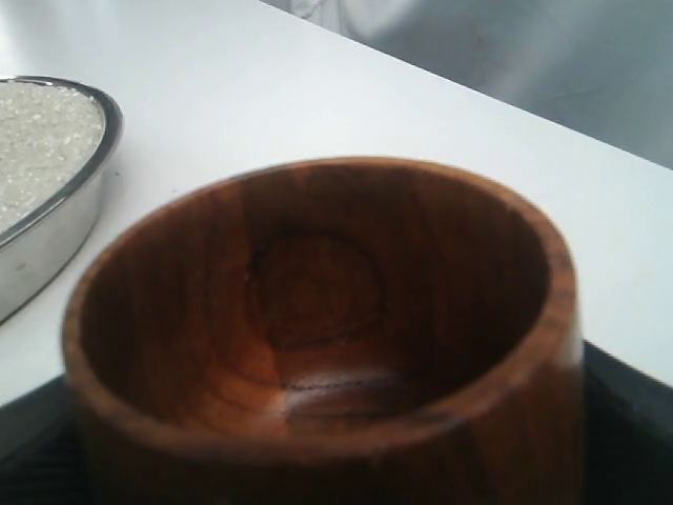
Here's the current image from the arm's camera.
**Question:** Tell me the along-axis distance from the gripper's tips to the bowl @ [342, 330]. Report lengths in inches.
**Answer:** 0.3 in.

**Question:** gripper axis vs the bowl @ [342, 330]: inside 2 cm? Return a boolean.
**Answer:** True

